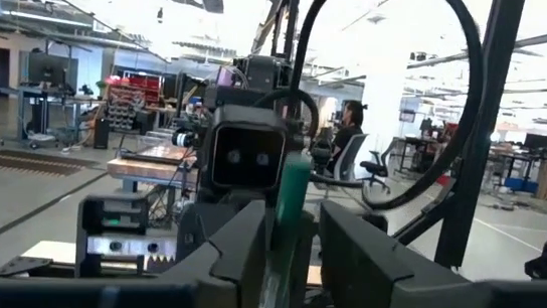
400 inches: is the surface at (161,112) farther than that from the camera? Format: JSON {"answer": false}
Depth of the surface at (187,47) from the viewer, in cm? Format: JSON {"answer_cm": 489.1}
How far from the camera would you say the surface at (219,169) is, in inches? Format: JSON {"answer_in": 8.5}
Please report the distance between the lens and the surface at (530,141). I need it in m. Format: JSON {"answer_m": 4.572}
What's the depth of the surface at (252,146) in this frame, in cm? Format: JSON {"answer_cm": 21.7}
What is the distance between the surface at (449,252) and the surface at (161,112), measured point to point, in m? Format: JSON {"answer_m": 4.772}
